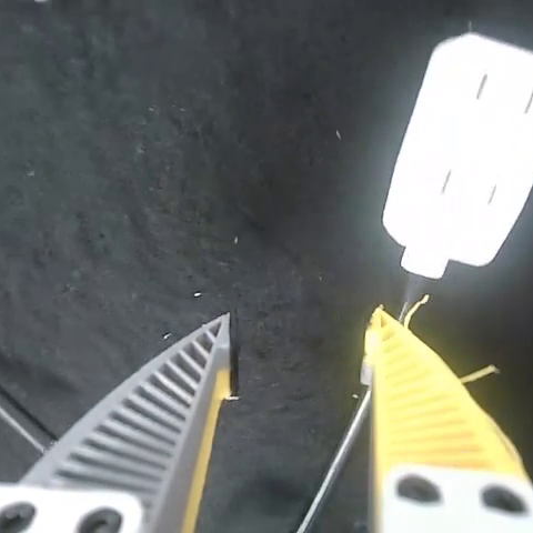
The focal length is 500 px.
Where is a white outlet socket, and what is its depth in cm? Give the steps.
Pixel: (479, 150)
Endpoints: (434, 278), (511, 45)
Apparent span = sqrt((511 - 434)**2 + (278 - 45)**2) = 245 px
Real span ~ 5.8 cm
Distance from the camera = focal length * real span / apparent span = 500 * 5.8 / 245 = 11.8 cm
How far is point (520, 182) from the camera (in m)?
0.122
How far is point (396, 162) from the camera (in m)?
0.140
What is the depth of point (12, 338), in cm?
15.2
